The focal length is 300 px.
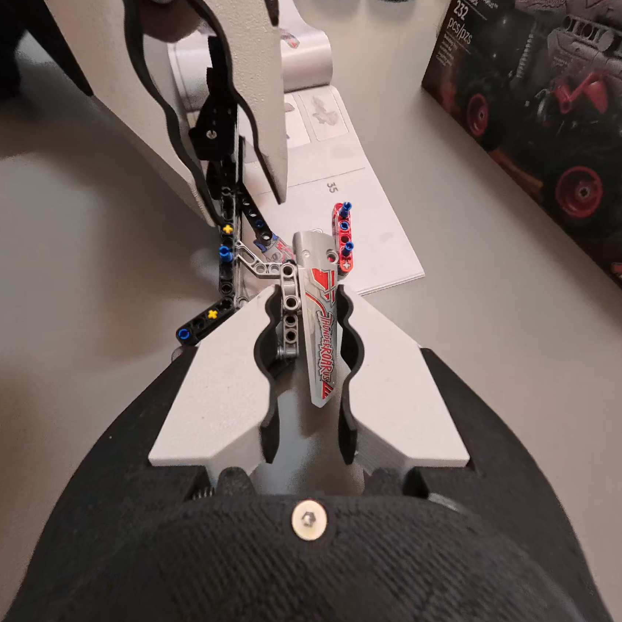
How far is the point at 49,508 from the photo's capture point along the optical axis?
0.496 ft

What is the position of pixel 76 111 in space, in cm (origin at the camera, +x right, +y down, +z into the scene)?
(-19.5, -16.5, 24.5)

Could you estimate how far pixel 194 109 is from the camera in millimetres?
245

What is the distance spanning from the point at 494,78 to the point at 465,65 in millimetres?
29

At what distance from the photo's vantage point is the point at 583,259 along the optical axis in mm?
216

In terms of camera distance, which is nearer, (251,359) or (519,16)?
(251,359)

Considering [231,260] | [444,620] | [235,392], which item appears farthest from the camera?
[231,260]

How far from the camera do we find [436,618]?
0.130ft

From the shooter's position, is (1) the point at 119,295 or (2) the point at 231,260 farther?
(1) the point at 119,295

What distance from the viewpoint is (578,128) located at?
18.8 centimetres

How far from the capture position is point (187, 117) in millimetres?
244

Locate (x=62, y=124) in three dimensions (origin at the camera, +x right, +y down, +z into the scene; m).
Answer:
(-0.202, -0.150, 0.239)

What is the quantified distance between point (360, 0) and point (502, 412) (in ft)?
1.35

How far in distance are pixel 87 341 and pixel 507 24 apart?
13.22 inches

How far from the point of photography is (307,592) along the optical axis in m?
0.04

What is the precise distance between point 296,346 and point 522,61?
23.8 centimetres

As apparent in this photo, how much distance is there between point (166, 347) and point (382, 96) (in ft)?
0.90

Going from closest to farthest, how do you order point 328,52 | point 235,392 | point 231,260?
point 235,392 < point 231,260 < point 328,52

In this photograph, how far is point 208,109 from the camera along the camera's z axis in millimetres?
164

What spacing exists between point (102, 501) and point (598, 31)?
288mm

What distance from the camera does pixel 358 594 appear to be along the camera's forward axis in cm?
4.2

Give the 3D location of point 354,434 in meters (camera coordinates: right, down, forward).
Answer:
(0.010, 0.030, 0.070)

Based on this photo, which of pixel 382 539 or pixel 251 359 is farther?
pixel 251 359
